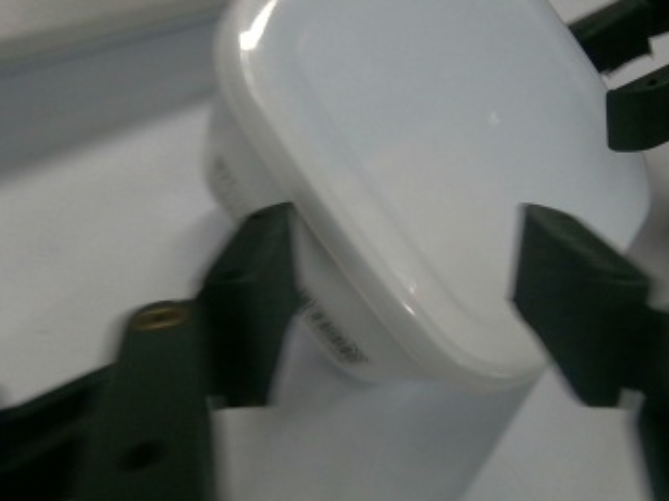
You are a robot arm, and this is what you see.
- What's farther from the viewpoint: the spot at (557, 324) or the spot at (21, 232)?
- the spot at (21, 232)
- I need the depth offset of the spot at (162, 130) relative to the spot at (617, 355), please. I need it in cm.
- 11.6 centimetres
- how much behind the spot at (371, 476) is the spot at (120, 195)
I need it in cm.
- 3.1 centimetres
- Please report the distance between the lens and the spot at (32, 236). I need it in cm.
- 15.3 centimetres
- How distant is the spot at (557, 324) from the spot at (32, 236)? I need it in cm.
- 15.6 centimetres
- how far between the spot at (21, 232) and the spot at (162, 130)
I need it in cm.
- 6.3 centimetres
